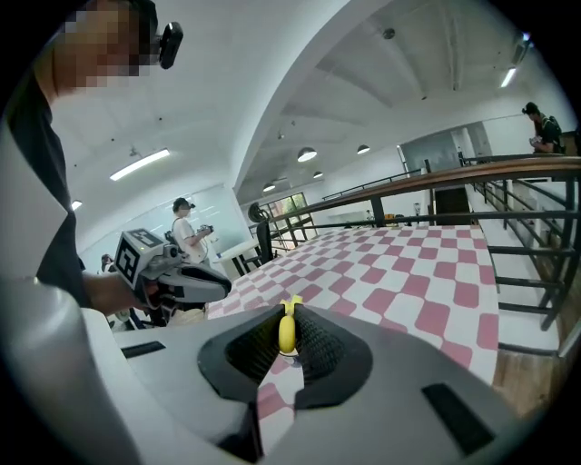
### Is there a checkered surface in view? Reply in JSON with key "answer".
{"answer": "yes"}

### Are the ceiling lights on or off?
They are on.

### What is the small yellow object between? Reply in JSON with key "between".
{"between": "the black gripper fingers"}

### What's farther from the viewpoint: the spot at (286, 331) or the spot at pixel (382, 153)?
the spot at pixel (382, 153)

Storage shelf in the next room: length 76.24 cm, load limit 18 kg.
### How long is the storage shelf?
The storage shelf is 76.24 cm long.

